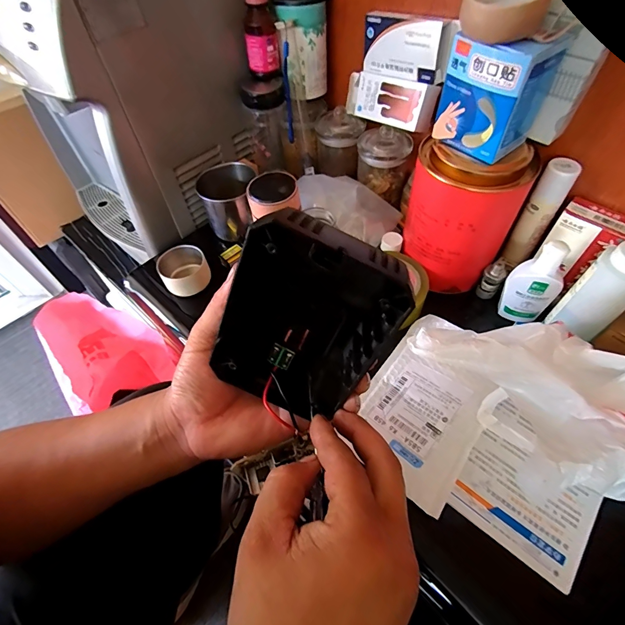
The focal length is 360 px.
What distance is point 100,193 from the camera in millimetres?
697

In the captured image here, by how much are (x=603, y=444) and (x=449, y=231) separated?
0.253 meters

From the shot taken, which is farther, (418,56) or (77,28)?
(418,56)

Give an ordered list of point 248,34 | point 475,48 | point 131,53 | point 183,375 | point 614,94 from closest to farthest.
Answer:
point 183,375 → point 475,48 → point 614,94 → point 131,53 → point 248,34

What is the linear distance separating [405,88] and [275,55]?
183 millimetres

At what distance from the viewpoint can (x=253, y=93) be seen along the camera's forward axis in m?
0.501

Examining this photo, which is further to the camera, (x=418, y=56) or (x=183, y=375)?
(x=418, y=56)

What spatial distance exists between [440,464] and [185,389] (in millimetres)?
261

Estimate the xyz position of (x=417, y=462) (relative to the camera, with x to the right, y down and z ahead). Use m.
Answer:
(0.104, 0.149, 0.357)

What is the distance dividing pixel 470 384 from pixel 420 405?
0.063m

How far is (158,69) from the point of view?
0.459 m

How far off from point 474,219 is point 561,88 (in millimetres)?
136

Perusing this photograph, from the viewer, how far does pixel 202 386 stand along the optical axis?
0.820 ft

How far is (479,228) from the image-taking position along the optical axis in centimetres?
40.7

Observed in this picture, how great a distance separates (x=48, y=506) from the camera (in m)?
0.273

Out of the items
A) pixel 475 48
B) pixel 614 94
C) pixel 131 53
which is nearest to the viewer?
pixel 475 48

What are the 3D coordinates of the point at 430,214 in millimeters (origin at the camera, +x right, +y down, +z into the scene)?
(137, -113, 416)

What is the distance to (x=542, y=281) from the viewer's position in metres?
0.407

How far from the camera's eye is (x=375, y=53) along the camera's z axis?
1.518ft

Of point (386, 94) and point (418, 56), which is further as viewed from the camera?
point (386, 94)

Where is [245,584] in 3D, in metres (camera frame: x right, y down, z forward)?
(-0.029, 0.119, 0.157)

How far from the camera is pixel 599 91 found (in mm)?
356

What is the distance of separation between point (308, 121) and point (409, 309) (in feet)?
1.560
